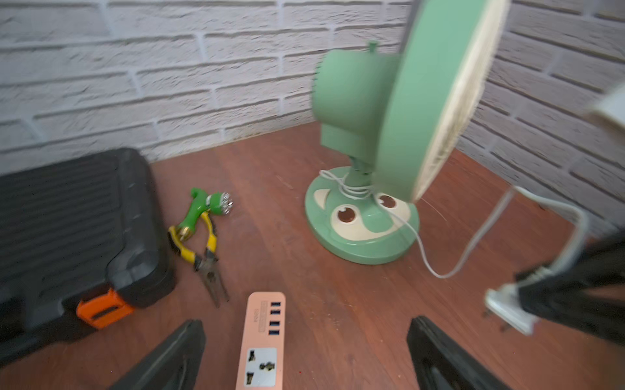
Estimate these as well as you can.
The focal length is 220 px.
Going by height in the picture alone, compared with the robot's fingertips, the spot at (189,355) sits lower.
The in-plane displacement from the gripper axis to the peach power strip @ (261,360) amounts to 5 cm to the left and 17 cm down.
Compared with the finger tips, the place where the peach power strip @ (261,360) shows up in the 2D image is lower.
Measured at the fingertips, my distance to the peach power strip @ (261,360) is 19 cm.
